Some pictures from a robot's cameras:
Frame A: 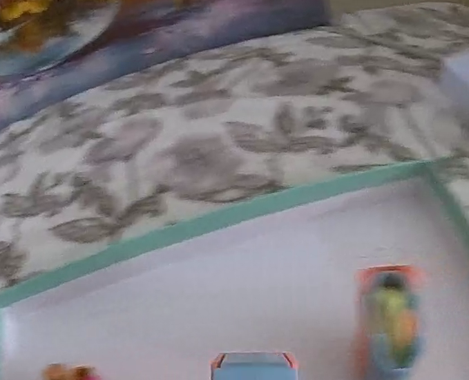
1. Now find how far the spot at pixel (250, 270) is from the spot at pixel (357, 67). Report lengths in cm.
22.6
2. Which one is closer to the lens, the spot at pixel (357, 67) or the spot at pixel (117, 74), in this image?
spot at pixel (357, 67)
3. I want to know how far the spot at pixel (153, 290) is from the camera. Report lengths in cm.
24.7
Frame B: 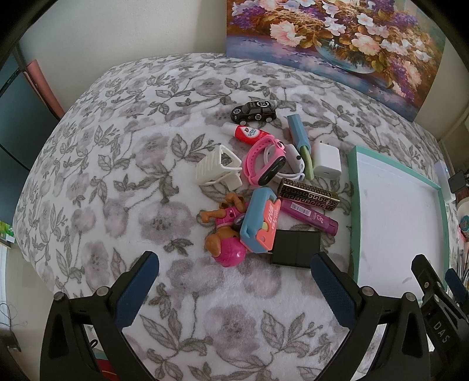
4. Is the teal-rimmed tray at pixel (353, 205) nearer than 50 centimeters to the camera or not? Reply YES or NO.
YES
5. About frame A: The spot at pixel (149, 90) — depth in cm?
40.8
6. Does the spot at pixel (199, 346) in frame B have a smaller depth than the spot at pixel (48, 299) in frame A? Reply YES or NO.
YES
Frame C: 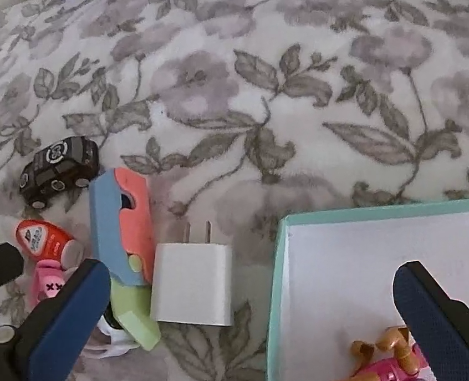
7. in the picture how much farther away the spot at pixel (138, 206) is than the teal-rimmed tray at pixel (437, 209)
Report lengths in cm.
3.9
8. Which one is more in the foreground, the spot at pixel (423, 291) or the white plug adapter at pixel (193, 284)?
spot at pixel (423, 291)
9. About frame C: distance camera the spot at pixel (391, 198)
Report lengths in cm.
18.9
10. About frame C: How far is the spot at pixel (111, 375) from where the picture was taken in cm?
17.6
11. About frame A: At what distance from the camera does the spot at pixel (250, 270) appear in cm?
24.0
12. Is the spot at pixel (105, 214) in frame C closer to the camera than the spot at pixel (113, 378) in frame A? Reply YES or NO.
YES
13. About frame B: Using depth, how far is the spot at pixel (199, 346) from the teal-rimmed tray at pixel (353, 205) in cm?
26.4
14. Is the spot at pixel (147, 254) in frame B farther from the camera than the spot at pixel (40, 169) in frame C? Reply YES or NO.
NO
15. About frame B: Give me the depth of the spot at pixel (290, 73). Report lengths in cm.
33.8
